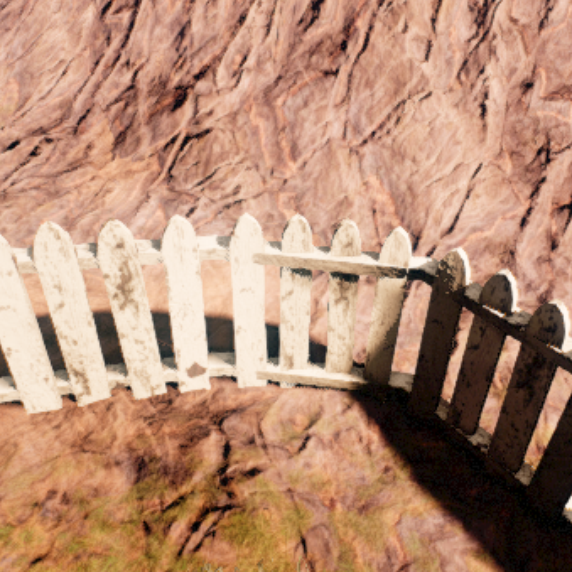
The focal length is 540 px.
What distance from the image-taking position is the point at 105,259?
2.31 m

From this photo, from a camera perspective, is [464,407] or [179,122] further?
[179,122]

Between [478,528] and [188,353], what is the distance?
4.95ft

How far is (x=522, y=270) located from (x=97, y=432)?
253 cm

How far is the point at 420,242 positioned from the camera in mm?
3514

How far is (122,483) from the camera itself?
2.47 meters

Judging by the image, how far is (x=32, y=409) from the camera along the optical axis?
2.77 m

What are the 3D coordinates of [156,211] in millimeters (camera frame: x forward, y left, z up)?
(4108, 949, 571)

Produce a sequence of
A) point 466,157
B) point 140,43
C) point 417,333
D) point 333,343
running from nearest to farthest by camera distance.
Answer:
point 333,343, point 417,333, point 466,157, point 140,43

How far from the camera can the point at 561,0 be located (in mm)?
3387

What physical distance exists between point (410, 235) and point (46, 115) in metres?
3.84

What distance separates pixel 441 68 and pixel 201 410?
9.25 feet

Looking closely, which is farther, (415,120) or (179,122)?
(179,122)

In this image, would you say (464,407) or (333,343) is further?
(333,343)

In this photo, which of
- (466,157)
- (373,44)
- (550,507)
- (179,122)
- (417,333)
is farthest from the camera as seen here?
(179,122)

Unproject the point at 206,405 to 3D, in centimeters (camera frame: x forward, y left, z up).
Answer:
(283, 38, -59)

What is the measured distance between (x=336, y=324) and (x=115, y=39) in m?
4.18

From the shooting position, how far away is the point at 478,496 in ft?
7.87

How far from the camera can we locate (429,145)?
367cm

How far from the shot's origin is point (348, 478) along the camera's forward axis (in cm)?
249

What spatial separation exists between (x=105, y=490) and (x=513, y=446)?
5.70ft

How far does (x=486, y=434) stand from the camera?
98.2 inches

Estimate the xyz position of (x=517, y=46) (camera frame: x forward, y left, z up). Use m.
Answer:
(3.49, -1.61, 1.67)
